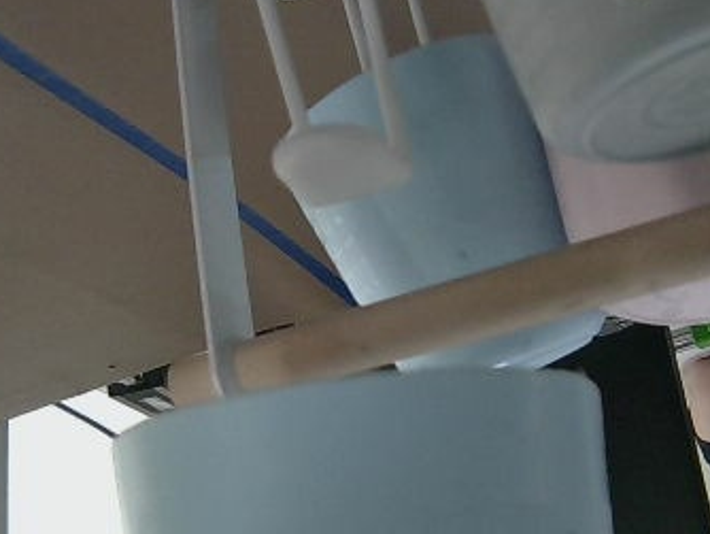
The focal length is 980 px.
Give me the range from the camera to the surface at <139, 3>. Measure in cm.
That's 35.1 cm.
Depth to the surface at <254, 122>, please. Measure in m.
Around 0.425 m.
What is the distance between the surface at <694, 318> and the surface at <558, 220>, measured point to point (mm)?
They're about 42 mm apart.
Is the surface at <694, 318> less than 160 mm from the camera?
No
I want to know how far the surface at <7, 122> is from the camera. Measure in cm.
It's about 40.0 cm away.
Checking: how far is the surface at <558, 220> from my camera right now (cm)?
It's 25.9 cm away.
